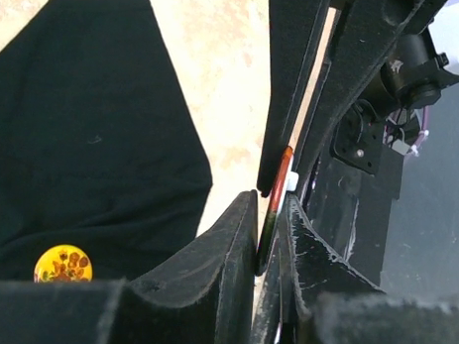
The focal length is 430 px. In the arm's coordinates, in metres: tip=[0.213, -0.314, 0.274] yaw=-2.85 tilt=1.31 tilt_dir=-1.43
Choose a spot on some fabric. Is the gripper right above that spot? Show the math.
Fabric: pixel (35, 153)
Spot straight below the gripper: (129, 273)
Offset right in the picture ≈ -0.090 m
Offset up in the picture ≈ 0.087 m
Picture right, in the arm's axes = (cos(yaw), sin(yaw)) = (cos(-2.85), sin(-2.85)) = (-0.958, -0.287)
Picture up, in the arm's axes = (-sin(yaw), cos(yaw)) = (0.287, -0.958)
Move = offset right × picture right + offset up × picture up = -0.090 × (-0.958, -0.287) + 0.087 × (0.287, -0.958) = (0.111, -0.058) m
Goal = tip + move = (0.213, -0.314) + (0.111, -0.058) = (0.324, -0.372) m
Distance to move = √(0.111² + (-0.058)²) = 0.125 m
Lined up (within 0.02 m)? 0.125 ≥ 0.02, so no
